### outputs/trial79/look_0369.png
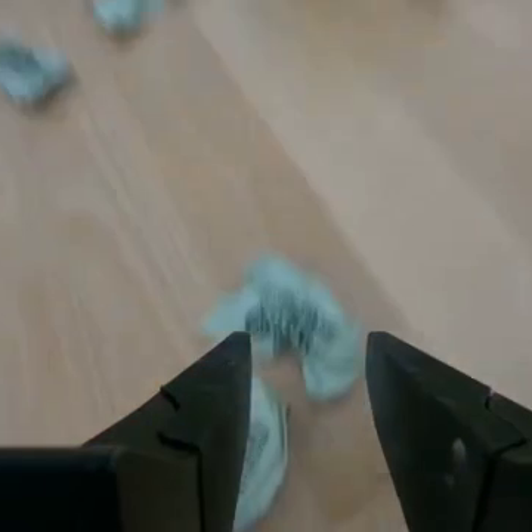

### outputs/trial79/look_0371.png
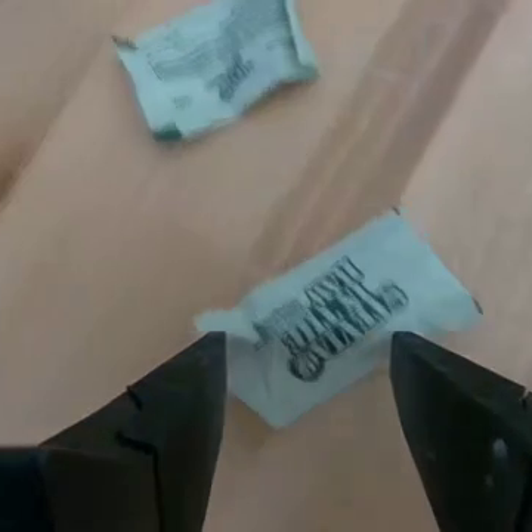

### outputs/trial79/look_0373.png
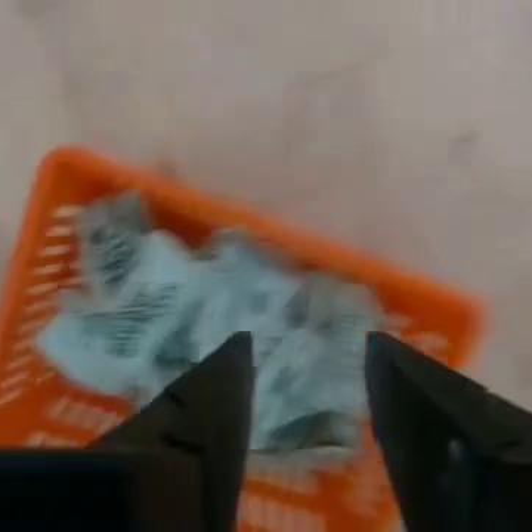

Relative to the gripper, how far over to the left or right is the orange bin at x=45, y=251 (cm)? 8.5 cm to the left
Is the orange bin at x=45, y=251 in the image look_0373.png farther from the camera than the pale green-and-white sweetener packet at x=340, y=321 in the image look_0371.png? yep
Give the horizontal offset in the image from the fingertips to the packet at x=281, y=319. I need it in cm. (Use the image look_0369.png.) 0.4 cm to the left
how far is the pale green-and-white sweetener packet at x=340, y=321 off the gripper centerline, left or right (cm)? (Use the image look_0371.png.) 0.9 cm to the right
